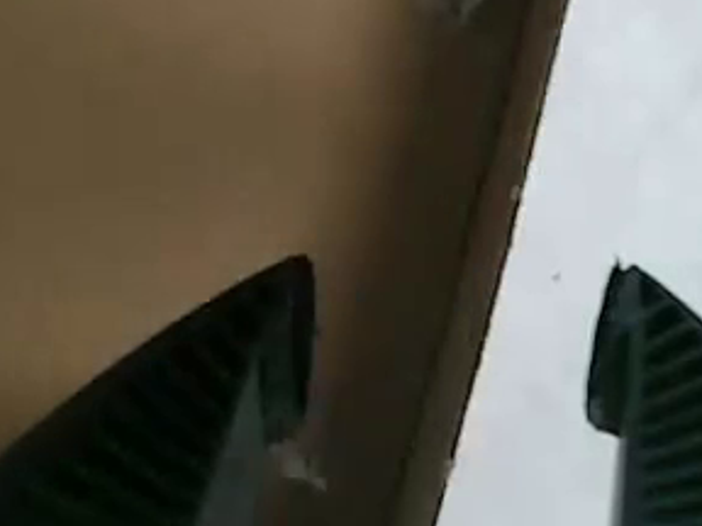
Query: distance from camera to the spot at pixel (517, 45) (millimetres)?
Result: 203 millimetres
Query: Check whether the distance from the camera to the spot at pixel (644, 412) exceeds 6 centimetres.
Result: yep
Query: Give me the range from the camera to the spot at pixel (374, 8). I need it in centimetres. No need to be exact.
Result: 21 centimetres
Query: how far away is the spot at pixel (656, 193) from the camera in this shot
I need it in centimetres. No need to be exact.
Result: 21 centimetres
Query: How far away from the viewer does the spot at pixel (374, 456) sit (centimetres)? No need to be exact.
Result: 21 centimetres
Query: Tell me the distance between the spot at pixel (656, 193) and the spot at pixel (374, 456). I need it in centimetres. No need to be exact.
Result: 7 centimetres
